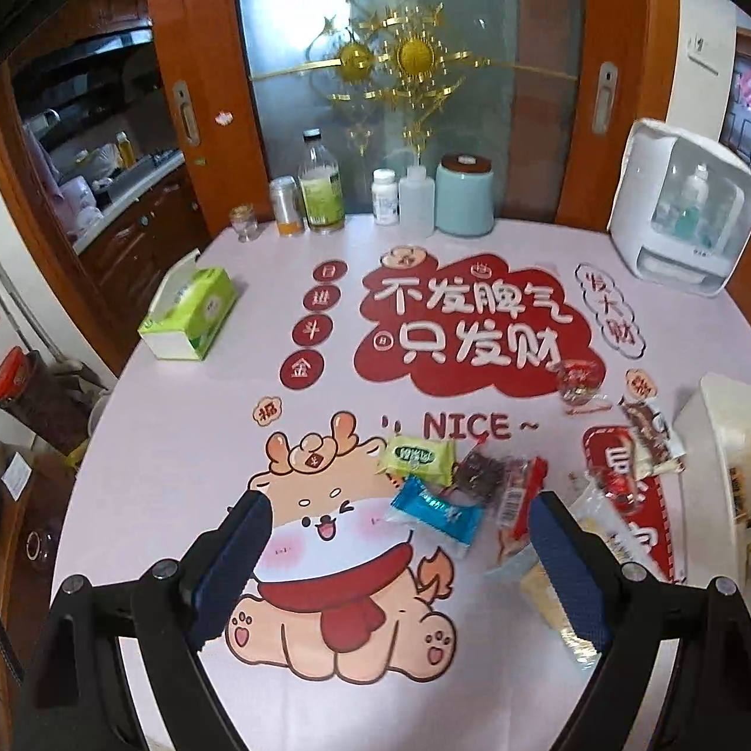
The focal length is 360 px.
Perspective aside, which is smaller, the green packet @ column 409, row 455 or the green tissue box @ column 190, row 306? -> the green packet
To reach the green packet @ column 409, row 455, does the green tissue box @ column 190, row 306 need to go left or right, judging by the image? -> right
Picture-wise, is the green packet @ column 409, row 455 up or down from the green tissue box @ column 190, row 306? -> down
